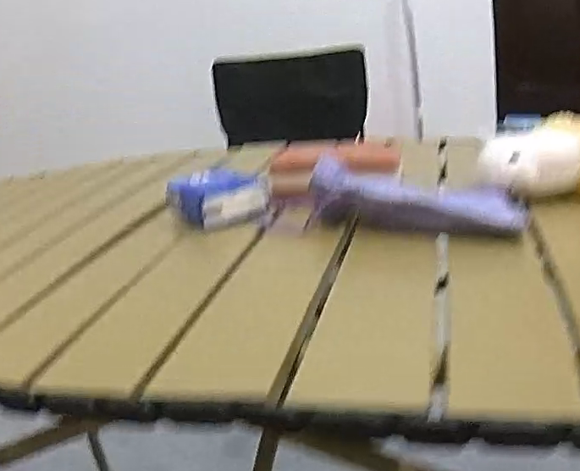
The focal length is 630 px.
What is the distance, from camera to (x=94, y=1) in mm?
1955

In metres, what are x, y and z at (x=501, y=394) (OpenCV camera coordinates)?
(0.077, 0.055, 0.214)

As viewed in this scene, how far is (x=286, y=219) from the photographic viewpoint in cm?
44.5

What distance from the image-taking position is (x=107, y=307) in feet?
1.100

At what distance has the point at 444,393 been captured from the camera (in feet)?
0.718

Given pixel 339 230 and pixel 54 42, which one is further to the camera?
pixel 54 42

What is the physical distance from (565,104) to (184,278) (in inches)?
157.65

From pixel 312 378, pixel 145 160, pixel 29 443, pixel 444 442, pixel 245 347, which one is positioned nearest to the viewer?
pixel 444 442

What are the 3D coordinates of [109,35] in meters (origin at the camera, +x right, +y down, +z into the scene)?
(-0.590, -0.693, 1.982)

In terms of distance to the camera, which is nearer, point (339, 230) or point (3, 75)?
point (339, 230)

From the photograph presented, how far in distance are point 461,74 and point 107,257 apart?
1.569 m

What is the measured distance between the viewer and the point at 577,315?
266 mm

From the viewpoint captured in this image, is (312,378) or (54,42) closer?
(312,378)

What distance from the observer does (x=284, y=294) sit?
31.8 centimetres

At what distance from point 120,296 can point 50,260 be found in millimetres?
116

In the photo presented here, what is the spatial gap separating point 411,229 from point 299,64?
1.084 metres

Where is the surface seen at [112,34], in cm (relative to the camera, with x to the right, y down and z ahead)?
(-58.1, -69.4, 198.0)

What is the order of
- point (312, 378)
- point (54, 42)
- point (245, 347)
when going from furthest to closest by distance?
point (54, 42), point (245, 347), point (312, 378)

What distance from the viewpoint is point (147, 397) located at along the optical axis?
0.238 metres

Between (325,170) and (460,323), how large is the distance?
16.1 cm

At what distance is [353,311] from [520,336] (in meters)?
0.079

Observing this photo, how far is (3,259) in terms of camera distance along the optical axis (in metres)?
0.460

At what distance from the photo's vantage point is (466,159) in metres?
0.596
